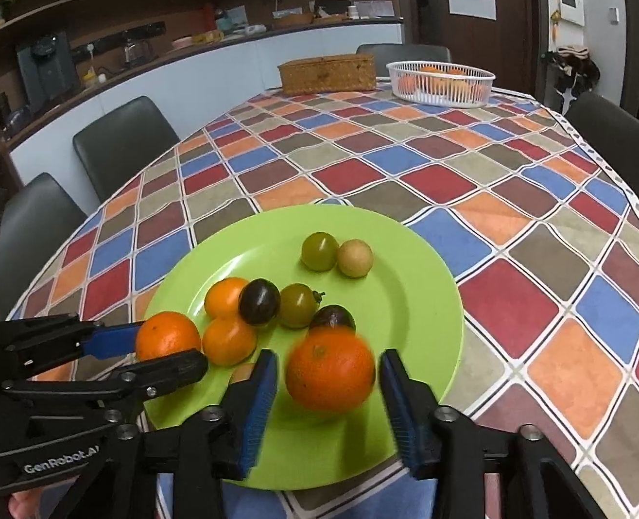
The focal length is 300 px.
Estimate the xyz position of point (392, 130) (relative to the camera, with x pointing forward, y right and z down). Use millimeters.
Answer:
(431, 113, -203)

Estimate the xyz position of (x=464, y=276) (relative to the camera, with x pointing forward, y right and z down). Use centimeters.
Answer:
(20.3, 10.7, 1.2)

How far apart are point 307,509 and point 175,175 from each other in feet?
1.57

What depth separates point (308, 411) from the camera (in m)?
0.14

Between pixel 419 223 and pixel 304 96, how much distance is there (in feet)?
2.02

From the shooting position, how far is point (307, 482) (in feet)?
0.35

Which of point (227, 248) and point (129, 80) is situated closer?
point (227, 248)

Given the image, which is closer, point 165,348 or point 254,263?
point 165,348

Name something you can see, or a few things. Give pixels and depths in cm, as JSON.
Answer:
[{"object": "wicker box", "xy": [327, 72], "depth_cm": 66.5}, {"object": "green plate", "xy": [421, 291], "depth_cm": 18.1}, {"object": "white basket", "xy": [440, 81], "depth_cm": 51.4}]

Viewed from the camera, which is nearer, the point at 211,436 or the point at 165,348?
the point at 211,436

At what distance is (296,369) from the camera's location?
0.11 metres

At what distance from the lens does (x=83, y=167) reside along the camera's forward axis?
72.7 centimetres

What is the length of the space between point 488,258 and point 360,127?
335mm

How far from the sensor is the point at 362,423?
0.420 feet

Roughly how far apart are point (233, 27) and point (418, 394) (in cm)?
237.2

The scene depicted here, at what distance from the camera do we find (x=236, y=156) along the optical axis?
0.44m

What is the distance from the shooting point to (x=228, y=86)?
1.34 metres

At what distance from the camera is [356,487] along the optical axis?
0.12 m
